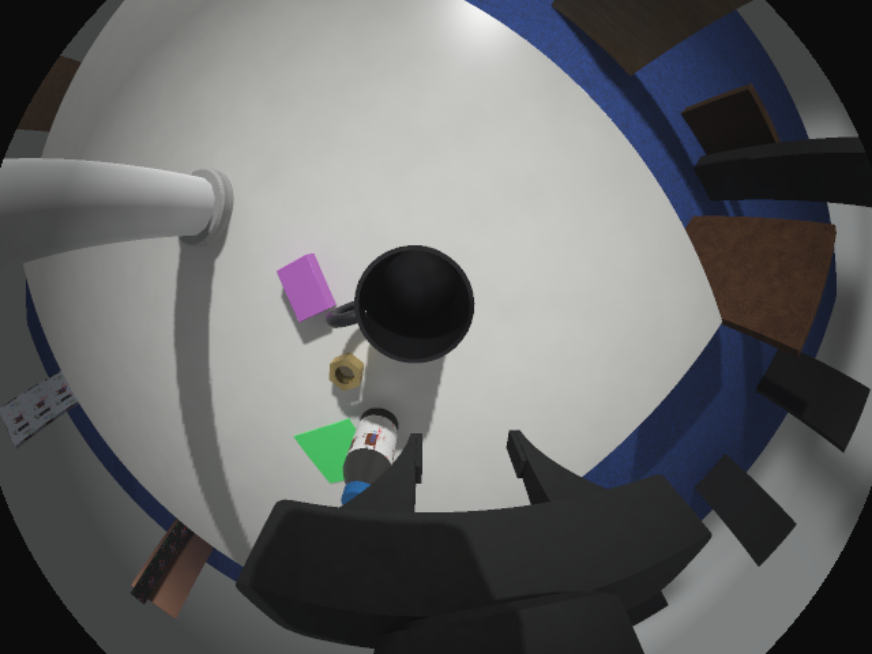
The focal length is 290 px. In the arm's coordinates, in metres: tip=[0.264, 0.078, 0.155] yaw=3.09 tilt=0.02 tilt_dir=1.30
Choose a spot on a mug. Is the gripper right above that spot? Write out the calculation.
Mug: at (410, 304)
Where the gripper would land: (446, 332)
Error right in the image: about -0.034 m
Error up in the image: about 0.029 m
Image right, in the arm's axes = (cos(yaw), sin(yaw)) = (cos(3.09), sin(3.09)) = (-0.999, 0.052)
Image up, in the arm's axes = (-sin(yaw), cos(yaw)) = (-0.052, -0.999)
Move = error right * image right + error up * image up = -0.034 * (-0.999, 0.052) + 0.029 * (-0.052, -0.999) = (0.032, -0.031) m
Goal = tip + move = (0.264, 0.078) + (0.032, -0.031) = (0.296, 0.047) m
Length of the move = sqrt(0.032^2 + (-0.031)^2) = 0.045 m
Lined up (within 0.02 m)? 0.045 >= 0.02, so no
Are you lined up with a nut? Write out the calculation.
Nut: at (344, 379)
Where the gripper would land: (446, 332)
Error right in the image: about -0.106 m
Error up in the image: about -0.048 m
Image right, in the arm's axes = (cos(yaw), sin(yaw)) = (cos(3.09), sin(3.09)) = (-0.999, 0.052)
Image up, in the arm's axes = (-sin(yaw), cos(yaw)) = (-0.052, -0.999)
Move = error right * image right + error up * image up = -0.106 * (-0.999, 0.052) + (-0.048) * (-0.052, -0.999) = (0.108, 0.042) m
Goal = tip + move = (0.264, 0.078) + (0.108, 0.042) = (0.372, 0.120) m
Length of the move = sqrt(0.108^2 + 0.042^2) = 0.116 m
Lined up (within 0.02 m)? 0.116 >= 0.02, so no
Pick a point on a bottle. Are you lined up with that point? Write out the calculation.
Bottle: at (369, 451)
Where the gripper would land: (446, 332)
Error right in the image: about -0.070 m
Error up in the image: about -0.087 m
Image right, in the arm's axes = (cos(yaw), sin(yaw)) = (cos(3.09), sin(3.09)) = (-0.999, 0.052)
Image up, in the arm's axes = (-sin(yaw), cos(yaw)) = (-0.052, -0.999)
Move = error right * image right + error up * image up = -0.070 * (-0.999, 0.052) + (-0.087) * (-0.052, -0.999) = (0.074, 0.083) m
Goal = tip + move = (0.264, 0.078) + (0.074, 0.083) = (0.338, 0.161) m
Length of the move = sqrt(0.074^2 + 0.083^2) = 0.111 m
Lined up (within 0.02 m)? 0.111 >= 0.02, so no
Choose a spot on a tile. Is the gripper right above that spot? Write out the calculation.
Tile: at (329, 447)
Where the gripper would land: (446, 332)
Error right in the image: about -0.142 m
Error up in the image: about -0.147 m
Image right, in the arm's axes = (cos(yaw), sin(yaw)) = (cos(3.09), sin(3.09)) = (-0.999, 0.052)
Image up, in the arm's axes = (-sin(yaw), cos(yaw)) = (-0.052, -0.999)
Move = error right * image right + error up * image up = -0.142 * (-0.999, 0.052) + (-0.147) * (-0.052, -0.999) = (0.150, 0.139) m
Goal = tip + move = (0.264, 0.078) + (0.150, 0.139) = (0.414, 0.217) m
Length of the move = sqrt(0.150^2 + 0.139^2) = 0.205 m
Lined up (within 0.02 m)? 0.205 >= 0.02, so no
